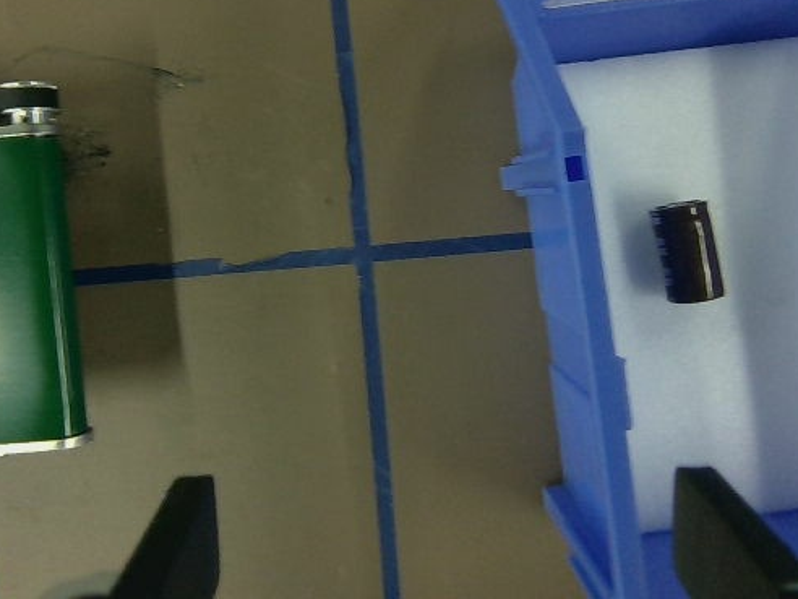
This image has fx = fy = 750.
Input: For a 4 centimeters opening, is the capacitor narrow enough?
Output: yes
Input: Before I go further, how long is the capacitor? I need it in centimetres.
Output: 5.3 centimeters
